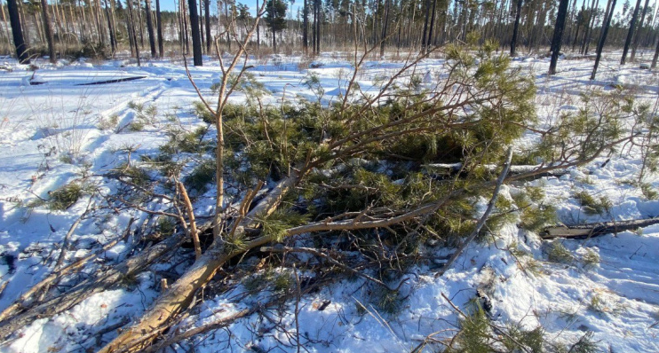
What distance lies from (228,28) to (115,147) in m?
2.30

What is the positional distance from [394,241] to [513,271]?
0.78 metres

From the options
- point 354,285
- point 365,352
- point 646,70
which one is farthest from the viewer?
point 646,70

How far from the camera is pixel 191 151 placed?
11.3 ft

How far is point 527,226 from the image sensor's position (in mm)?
2511

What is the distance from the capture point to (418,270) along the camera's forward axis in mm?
2130

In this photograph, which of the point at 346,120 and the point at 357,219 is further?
the point at 346,120

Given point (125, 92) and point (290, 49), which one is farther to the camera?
point (290, 49)

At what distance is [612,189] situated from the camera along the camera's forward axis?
3226 millimetres

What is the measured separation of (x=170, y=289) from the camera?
176 centimetres

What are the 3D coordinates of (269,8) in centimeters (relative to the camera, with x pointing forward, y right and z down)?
(2554, -489, -1367)

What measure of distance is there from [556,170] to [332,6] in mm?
38648

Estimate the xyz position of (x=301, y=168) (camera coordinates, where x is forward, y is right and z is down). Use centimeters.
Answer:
(282, -25, -8)

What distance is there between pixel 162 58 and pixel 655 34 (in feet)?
190

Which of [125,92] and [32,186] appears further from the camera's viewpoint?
[125,92]

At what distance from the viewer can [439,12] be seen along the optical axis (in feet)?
92.5

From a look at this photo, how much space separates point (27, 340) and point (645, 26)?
184ft

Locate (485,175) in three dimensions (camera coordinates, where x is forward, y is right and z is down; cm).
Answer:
(258, 124, -1)

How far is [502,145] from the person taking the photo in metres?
2.81

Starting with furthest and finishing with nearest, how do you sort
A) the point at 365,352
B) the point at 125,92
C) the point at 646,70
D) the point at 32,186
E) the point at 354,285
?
1. the point at 646,70
2. the point at 125,92
3. the point at 32,186
4. the point at 354,285
5. the point at 365,352

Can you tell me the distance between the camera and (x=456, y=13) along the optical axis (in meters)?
30.9

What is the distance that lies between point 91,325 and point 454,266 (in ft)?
7.22

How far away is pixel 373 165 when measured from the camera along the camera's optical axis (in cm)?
304
